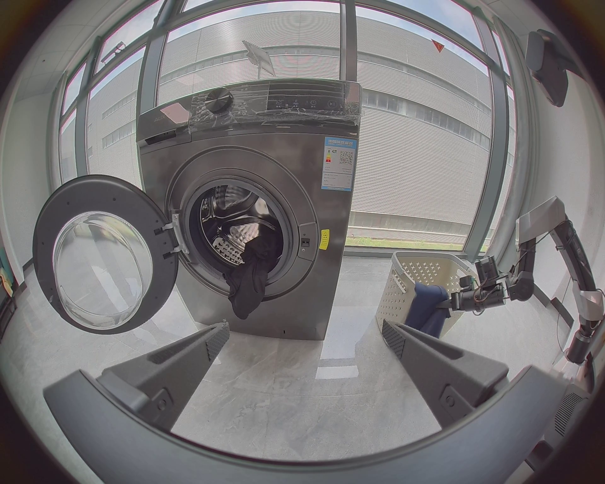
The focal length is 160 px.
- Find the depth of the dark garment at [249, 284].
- Roughly 0.452 metres from the viewpoint.
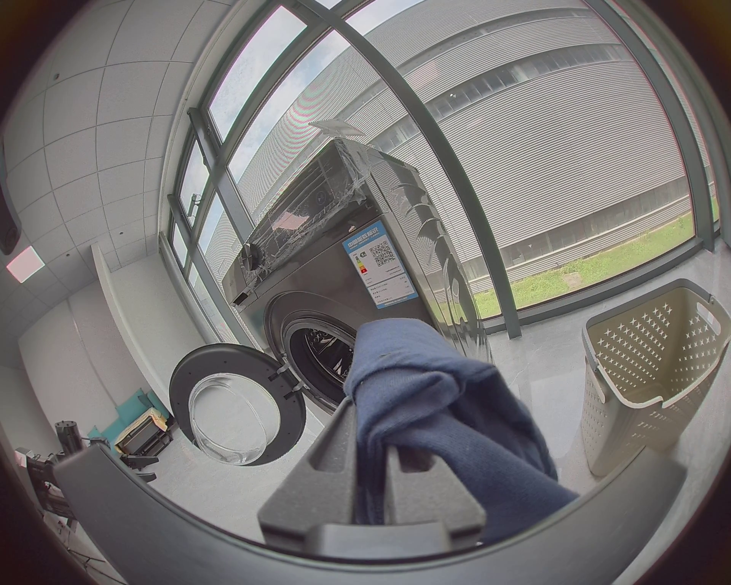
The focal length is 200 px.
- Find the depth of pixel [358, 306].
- Roughly 0.306 metres from the viewpoint.
